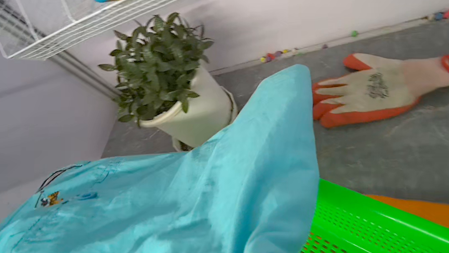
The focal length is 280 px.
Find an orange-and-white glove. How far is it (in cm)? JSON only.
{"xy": [377, 93], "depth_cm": 43.4}
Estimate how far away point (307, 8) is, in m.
0.53
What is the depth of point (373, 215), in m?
0.28
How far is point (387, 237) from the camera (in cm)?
29.0
